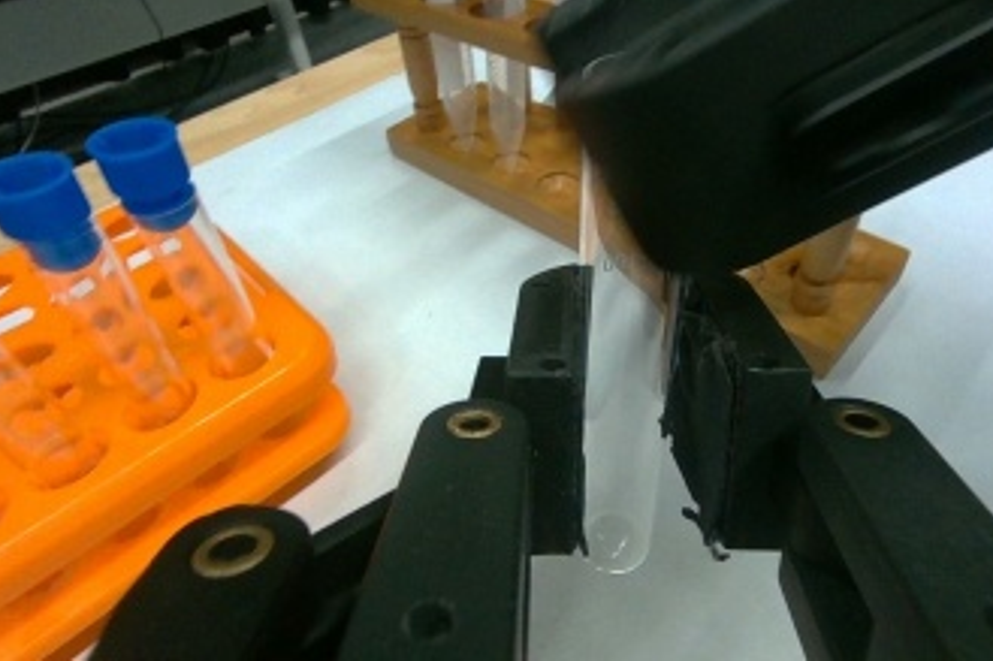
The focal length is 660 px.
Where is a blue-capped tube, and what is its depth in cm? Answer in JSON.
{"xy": [28, 188], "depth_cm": 12.1}
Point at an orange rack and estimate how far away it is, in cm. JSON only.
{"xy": [40, 550], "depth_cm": 14.6}
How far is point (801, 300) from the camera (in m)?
0.227
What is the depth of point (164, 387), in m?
0.167
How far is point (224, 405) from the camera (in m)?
0.169
